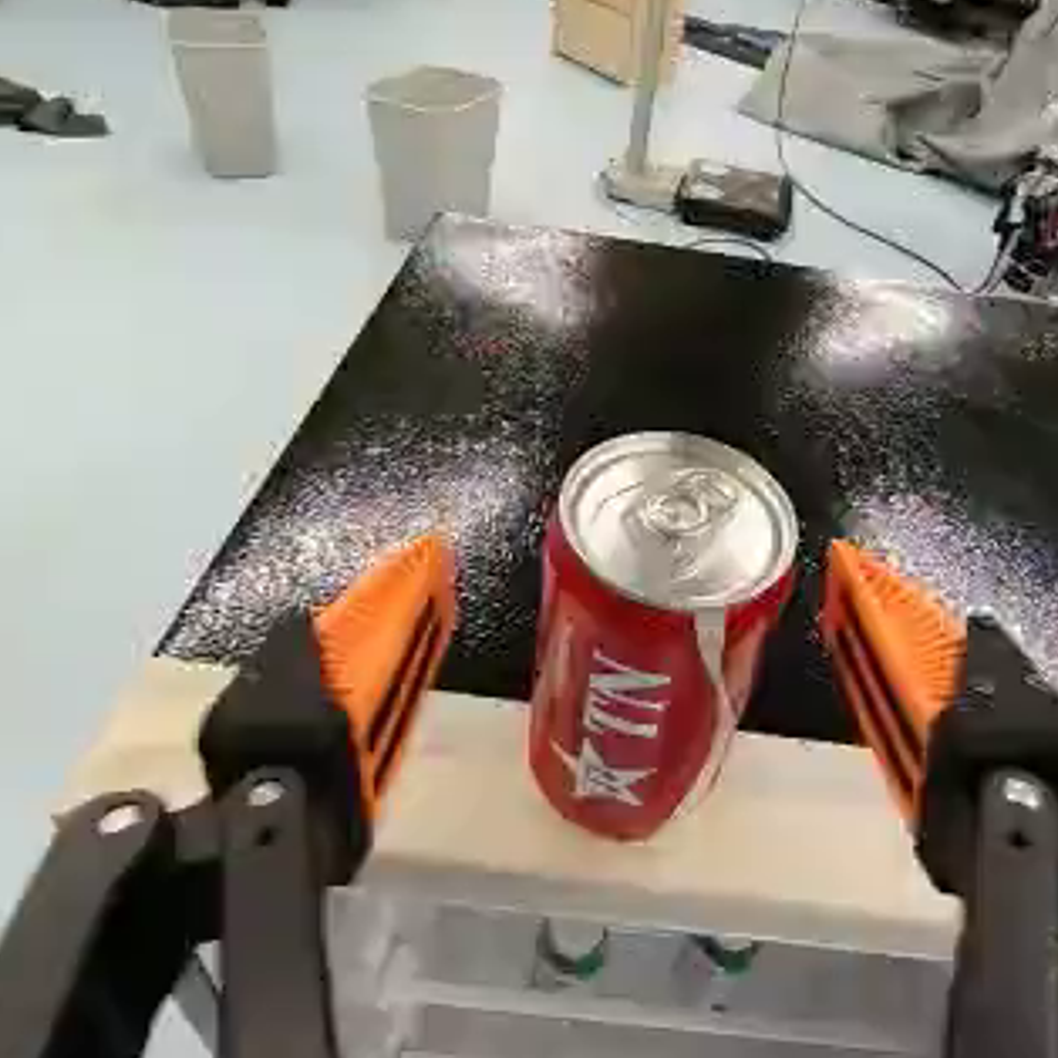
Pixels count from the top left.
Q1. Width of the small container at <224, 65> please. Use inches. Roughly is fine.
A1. 9 inches wide.

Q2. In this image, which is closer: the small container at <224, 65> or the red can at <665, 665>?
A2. The red can, by the look of it.

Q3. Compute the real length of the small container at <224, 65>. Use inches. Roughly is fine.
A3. Maybe 17 inches.

